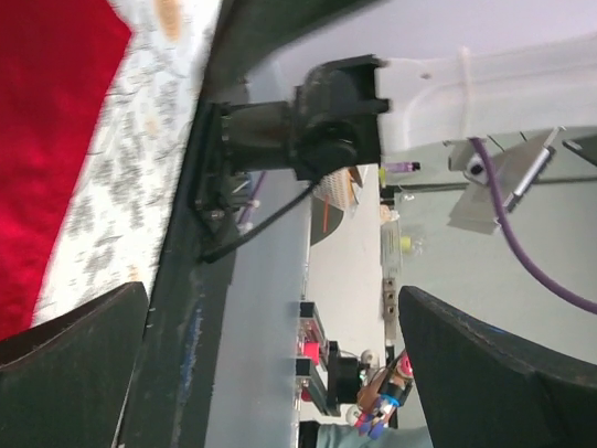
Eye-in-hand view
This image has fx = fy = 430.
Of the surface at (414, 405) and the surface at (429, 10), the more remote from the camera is the surface at (414, 405).
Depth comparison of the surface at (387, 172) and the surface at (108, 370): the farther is the surface at (387, 172).
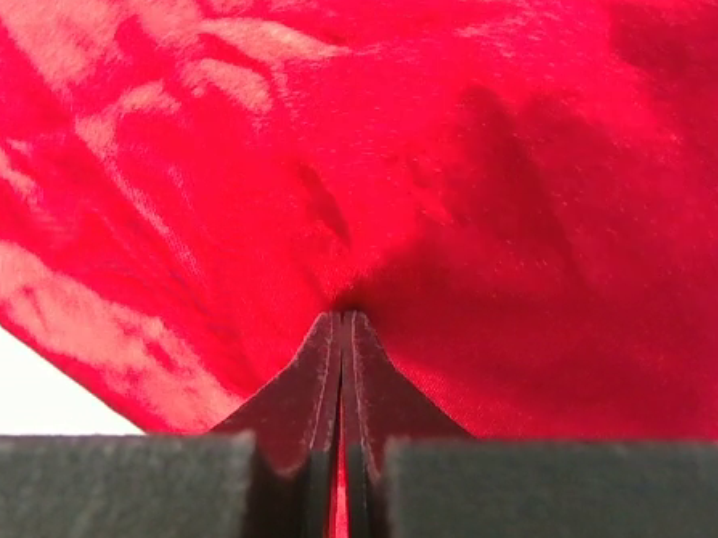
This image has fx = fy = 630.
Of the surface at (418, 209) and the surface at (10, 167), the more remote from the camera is the surface at (10, 167).
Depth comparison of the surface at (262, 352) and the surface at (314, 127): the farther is the surface at (262, 352).
